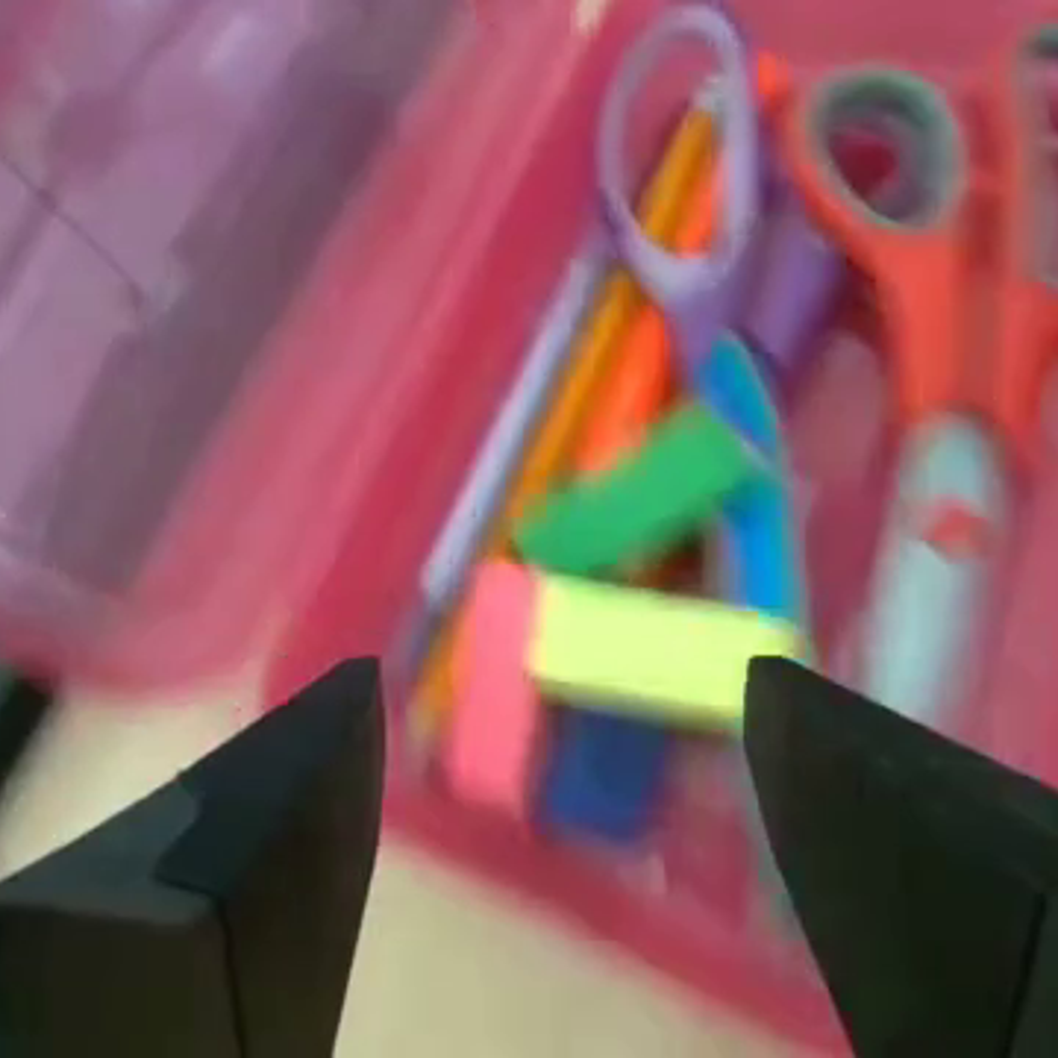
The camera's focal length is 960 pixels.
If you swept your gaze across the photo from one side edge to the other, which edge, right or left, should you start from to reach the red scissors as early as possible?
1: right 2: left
1
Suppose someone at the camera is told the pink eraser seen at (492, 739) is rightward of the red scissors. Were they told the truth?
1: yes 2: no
2
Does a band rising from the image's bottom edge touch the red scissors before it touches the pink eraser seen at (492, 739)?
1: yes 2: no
2
